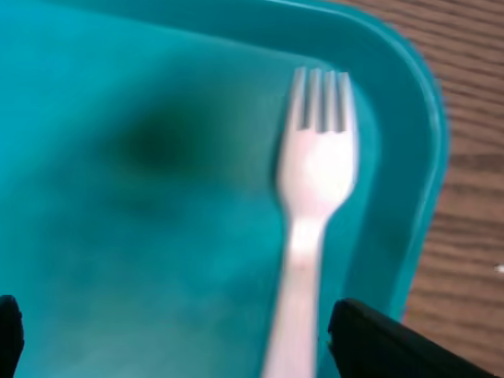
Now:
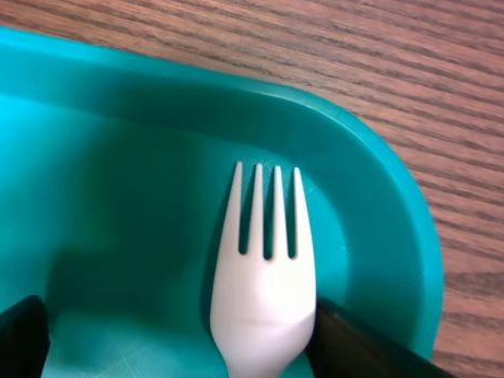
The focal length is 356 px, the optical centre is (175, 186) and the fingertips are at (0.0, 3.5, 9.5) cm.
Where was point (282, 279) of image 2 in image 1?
[331, 145]
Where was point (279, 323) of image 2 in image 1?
[331, 175]
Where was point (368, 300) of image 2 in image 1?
[392, 167]
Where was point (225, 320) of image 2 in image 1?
[290, 175]
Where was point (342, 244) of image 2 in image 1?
[375, 130]
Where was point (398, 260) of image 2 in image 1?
[417, 141]
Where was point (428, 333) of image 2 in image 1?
[432, 193]
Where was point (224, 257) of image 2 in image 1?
[288, 131]
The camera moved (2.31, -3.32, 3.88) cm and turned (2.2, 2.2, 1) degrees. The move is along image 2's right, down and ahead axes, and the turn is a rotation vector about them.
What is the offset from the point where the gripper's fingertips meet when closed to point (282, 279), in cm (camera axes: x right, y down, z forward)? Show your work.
Match in image 1: (331, 145)
Lens distortion: small
Without the rotation = (331, 145) rotated by (-2.2, -2.2, -1) degrees = (314, 157)
Shift in y = 157 - 279 = -122 px
Pixels from centre = 157 - 186 = -29 px
Depth = (focal length * move down - pixels from centre * move ahead) / shift = (356 * (-3.32) - (-29) * 3.88) / (-122) = (-1181.92 - (-112.52)) / (-122) = -1069.4 / (-122) = 8.8 cm
Right of the camera = (x - centre x) * depth / focal length = (282 - 175) * 8.8 / 356 = 2.6 cm
Down from the camera = (y - centre y) * depth / focal length = (279 - 186) * 8.8 / 356 = 2.3 cm
Offset = (right, down, depth) - fingertips = (2.6, 2.3, 8.8) - (0.0, 3.5, 9.5) = (2.6, -1.2, -0.7) cm
Between the fingers? maybe
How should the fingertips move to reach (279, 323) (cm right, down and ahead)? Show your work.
Match in image 1: (331, 175)
Lens distortion: small
Without the rotation = (331, 175) rotated by (-2.2, -2.2, -1) degrees = (315, 186)
Shift in y = 186 - 323 = -137 px
Pixels from centre = 186 - 186 = 0 px
Depth = (focal length * move down - pixels from centre * move ahead) / shift = (356 * (-3.32) - 0 * 3.88) / (-137) = (-1181.92 - 0) / (-137) = -1181.92 / (-137) = 8.6 cm
Right of the camera = (x - centre x) * depth / focal length = (279 - 175) * 8.6 / 356 = 2.5 cm
Down from the camera = (y - centre y) * depth / focal length = (323 - 186) * 8.6 / 356 = 3.3 cm
Offset = (right, down, depth) - fingertips = (2.5, 3.3, 8.6) - (0.0, 3.5, 9.5) = (2.5, -0.2, -0.9) cm
Between the fingers? maybe
